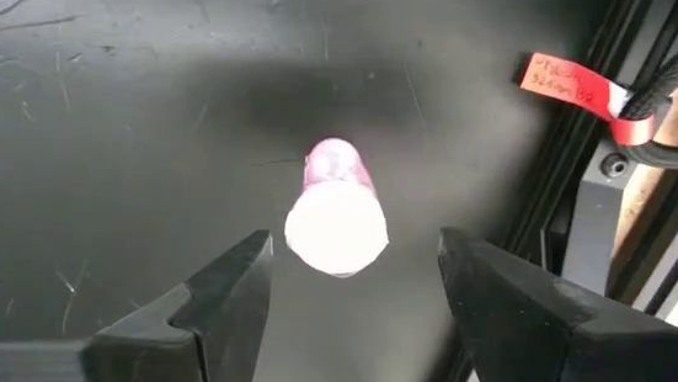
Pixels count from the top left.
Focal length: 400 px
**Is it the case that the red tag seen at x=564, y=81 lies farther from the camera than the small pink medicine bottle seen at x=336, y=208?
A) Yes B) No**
A

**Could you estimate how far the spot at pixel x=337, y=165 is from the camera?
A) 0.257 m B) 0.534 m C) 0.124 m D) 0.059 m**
C

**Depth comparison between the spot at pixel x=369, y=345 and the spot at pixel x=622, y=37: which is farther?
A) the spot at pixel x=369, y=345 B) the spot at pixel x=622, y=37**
A

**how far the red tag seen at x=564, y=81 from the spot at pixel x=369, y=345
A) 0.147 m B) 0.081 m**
A

